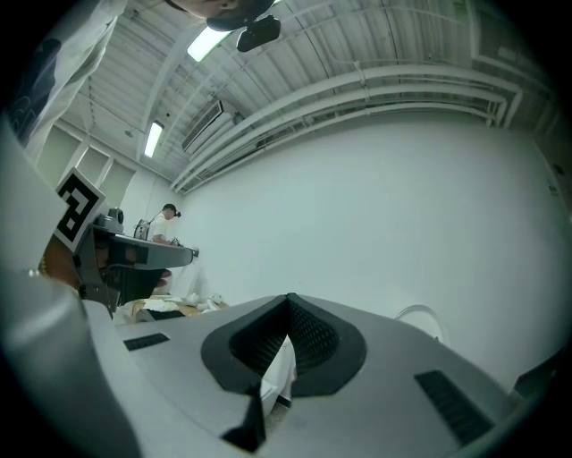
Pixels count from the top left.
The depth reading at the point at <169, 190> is 2.9 m.
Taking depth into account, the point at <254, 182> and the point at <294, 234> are 0.9 m apart.
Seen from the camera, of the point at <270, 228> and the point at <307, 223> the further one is the point at <270, 228>.
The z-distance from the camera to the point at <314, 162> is 1.2 m.
